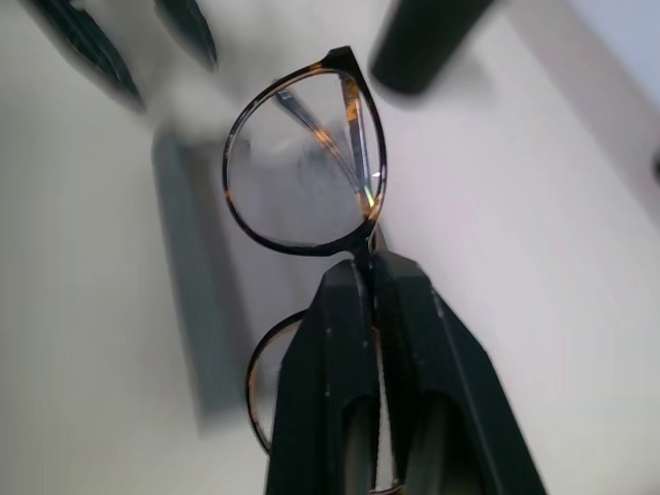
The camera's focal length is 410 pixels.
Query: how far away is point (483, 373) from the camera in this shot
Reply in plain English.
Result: It's roughly 6.3 centimetres from the lens.
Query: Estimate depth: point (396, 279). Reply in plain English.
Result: About 7.6 centimetres from the camera.
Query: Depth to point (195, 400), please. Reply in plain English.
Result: 17.8 centimetres from the camera.
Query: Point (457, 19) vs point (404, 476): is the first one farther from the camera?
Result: Yes.
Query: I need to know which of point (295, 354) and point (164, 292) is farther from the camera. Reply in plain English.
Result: The more distant is point (164, 292).
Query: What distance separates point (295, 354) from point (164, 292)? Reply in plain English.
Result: It's about 15.3 centimetres.
